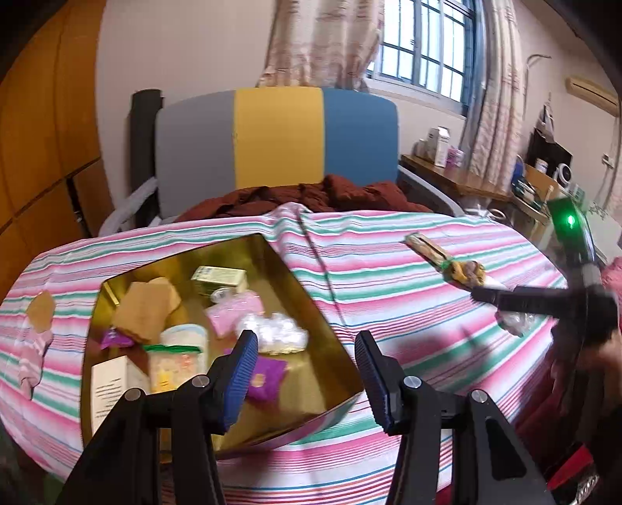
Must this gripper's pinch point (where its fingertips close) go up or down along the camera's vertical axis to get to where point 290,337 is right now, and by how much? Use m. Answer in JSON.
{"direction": "down", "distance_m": 0.034}

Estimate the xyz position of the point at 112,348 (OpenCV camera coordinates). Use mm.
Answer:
(-253, 102, 224)

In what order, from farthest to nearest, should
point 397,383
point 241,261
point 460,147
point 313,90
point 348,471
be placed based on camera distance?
1. point 460,147
2. point 313,90
3. point 241,261
4. point 348,471
5. point 397,383

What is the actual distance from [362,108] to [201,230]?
0.88 meters

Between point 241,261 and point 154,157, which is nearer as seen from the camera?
point 241,261

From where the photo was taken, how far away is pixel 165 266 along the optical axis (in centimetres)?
31.0

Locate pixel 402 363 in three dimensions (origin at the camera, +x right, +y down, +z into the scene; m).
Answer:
(0.111, 0.107, 0.245)

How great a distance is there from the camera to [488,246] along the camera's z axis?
47.5 centimetres

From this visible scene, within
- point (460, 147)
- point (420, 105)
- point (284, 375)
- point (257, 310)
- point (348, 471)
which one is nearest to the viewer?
point (348, 471)

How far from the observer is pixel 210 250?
33.1 cm

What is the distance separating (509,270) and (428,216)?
25.2 cm

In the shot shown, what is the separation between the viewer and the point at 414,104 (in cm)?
105.7

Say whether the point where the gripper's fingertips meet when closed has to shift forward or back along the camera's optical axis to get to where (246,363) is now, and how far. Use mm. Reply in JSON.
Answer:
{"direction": "back", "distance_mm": 37}

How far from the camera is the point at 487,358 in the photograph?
9.46 inches

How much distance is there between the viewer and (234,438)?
176mm

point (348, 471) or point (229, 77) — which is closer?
point (348, 471)

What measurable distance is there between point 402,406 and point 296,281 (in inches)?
8.38

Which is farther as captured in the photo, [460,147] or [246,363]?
[460,147]

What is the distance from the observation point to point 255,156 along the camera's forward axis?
859mm

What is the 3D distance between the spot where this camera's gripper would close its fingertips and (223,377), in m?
0.06

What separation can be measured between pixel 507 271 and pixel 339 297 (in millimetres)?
419

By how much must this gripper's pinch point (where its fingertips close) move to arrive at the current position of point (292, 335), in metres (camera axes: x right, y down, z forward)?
(-0.014, 0.033, 0.110)

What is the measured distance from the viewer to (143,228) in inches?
18.72

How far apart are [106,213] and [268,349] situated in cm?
138.9

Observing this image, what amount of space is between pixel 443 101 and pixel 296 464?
1.83 metres

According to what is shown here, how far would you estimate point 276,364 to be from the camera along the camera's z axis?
218 millimetres

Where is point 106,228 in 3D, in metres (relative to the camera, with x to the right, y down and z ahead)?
(-0.605, -0.129, 0.526)
